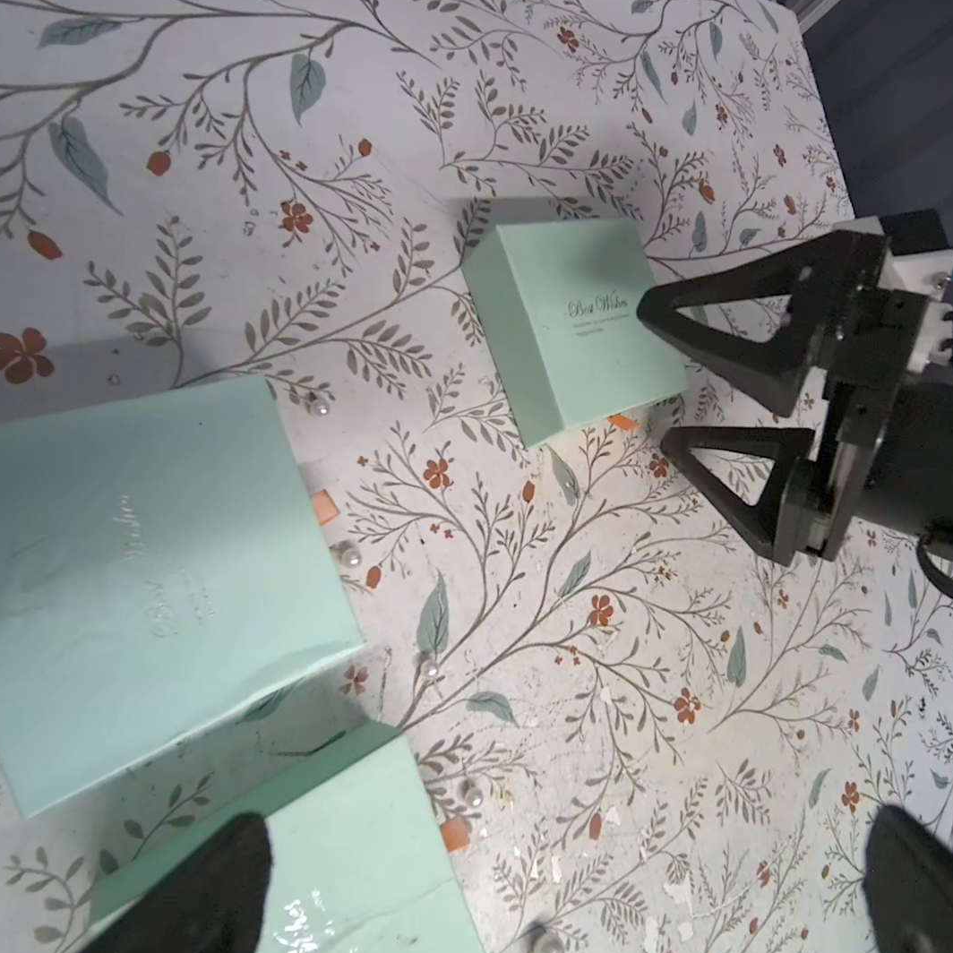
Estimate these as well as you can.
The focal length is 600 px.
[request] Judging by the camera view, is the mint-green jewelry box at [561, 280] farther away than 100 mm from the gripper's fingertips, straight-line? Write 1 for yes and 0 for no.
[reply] 1
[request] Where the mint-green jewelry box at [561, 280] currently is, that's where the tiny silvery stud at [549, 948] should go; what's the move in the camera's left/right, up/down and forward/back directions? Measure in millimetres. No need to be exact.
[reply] 5 mm right, then 276 mm up, then 26 mm forward
